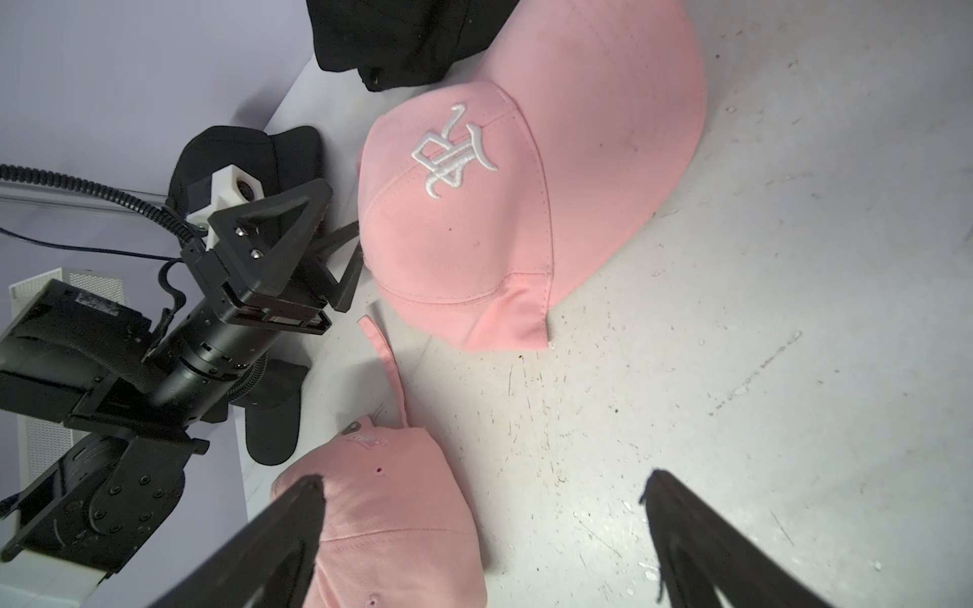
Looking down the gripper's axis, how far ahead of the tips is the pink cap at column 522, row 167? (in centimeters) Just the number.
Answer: 12
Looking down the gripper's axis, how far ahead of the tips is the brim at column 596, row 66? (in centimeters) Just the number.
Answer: 12
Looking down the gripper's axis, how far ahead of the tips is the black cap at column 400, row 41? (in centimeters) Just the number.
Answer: 23
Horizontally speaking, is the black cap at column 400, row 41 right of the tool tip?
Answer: no
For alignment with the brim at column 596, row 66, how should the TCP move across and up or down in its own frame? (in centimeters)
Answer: 5 right; 11 up
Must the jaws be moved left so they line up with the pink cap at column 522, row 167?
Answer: no
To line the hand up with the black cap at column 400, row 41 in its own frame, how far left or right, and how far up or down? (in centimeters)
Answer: 6 left; 13 up
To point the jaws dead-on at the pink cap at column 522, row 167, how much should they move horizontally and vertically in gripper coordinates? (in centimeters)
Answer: 2 right; 7 up
